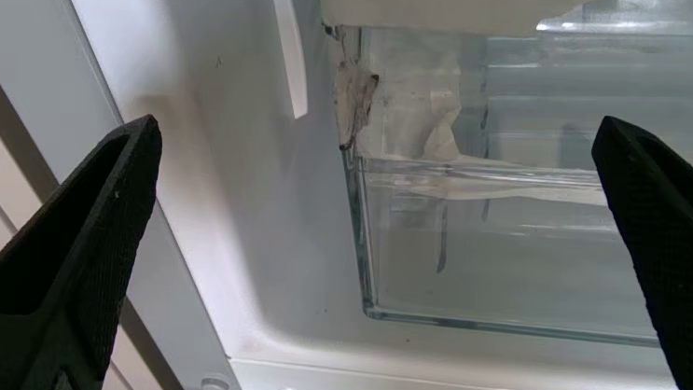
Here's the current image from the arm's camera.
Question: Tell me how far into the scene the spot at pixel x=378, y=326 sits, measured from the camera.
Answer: The depth is 9 inches.

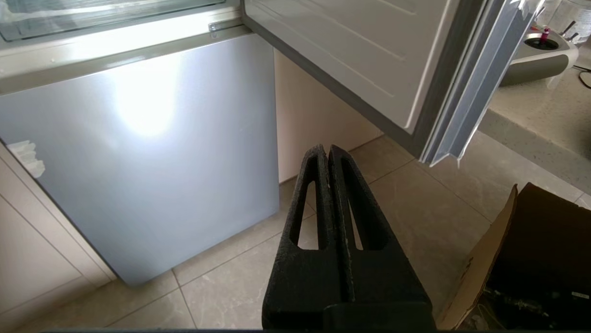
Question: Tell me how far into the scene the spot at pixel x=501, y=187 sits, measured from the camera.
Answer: The depth is 55 inches.

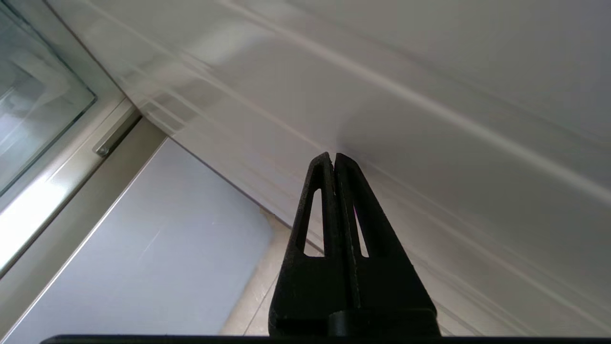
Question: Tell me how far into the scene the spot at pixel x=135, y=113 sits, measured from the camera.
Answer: The depth is 18 inches.

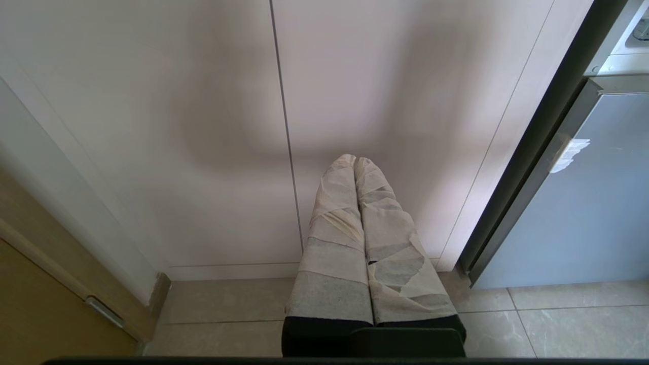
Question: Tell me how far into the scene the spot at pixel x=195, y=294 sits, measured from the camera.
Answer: The depth is 46 inches.

